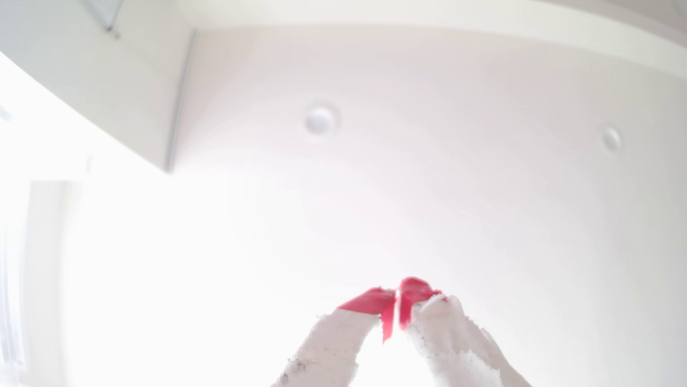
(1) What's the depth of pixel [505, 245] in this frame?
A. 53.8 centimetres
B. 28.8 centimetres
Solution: A.
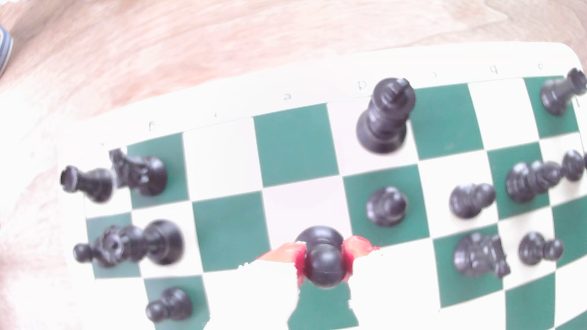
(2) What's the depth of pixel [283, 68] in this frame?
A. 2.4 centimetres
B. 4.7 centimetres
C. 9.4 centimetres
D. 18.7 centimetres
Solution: D.
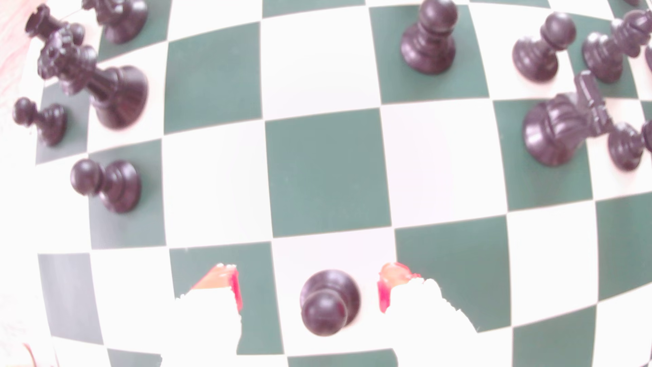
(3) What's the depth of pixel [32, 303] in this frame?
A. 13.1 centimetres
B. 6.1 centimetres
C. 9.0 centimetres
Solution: A.
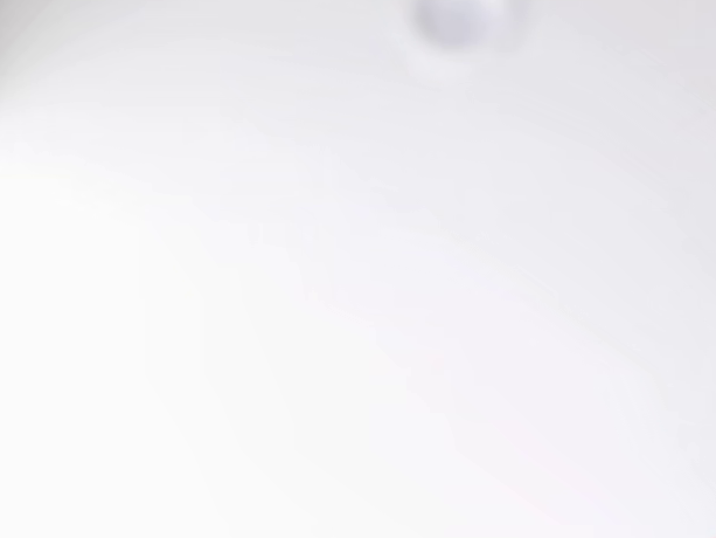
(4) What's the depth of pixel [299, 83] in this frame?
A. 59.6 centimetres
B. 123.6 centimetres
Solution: A.
